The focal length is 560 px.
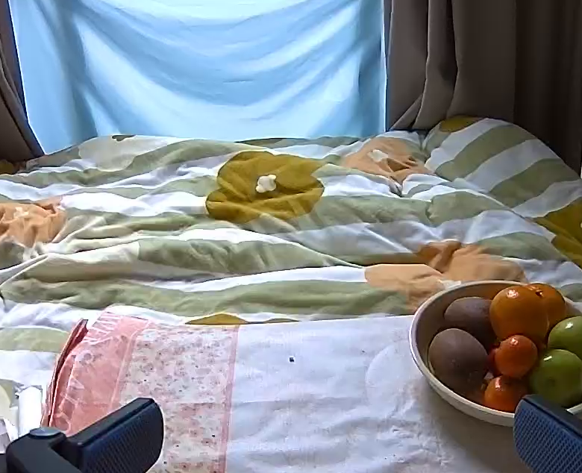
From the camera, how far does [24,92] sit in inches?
61.40

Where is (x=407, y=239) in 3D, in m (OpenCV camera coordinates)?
(0.211, 0.005, 1.002)

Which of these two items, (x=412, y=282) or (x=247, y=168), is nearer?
(x=412, y=282)

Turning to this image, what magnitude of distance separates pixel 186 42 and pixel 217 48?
0.318 ft

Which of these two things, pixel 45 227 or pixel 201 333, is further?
pixel 45 227

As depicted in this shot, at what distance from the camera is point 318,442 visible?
16.86 inches

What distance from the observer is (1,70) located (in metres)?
1.433

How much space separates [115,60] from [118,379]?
1.331 m

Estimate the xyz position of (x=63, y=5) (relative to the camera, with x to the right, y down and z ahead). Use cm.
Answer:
(-70.4, -71.0, 150.0)

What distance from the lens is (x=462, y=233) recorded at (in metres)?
1.007

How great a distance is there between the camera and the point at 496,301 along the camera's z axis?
0.463 meters

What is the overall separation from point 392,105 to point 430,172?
29.8 cm

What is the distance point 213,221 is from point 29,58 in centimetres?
97.0

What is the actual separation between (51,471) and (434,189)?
1.105 meters

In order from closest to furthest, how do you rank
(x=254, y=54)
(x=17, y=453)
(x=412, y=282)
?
(x=17, y=453) < (x=412, y=282) < (x=254, y=54)

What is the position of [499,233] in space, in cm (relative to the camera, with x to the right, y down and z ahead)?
(38.4, -0.8, 98.0)

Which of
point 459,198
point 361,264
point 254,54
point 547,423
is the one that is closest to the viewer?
point 547,423

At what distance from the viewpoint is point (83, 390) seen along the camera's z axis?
1.602 ft

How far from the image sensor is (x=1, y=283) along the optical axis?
0.994m

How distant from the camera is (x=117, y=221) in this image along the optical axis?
112.7 centimetres

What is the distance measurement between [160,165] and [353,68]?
0.680 metres

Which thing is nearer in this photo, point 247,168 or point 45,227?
point 45,227

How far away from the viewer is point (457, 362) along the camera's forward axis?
0.449 metres
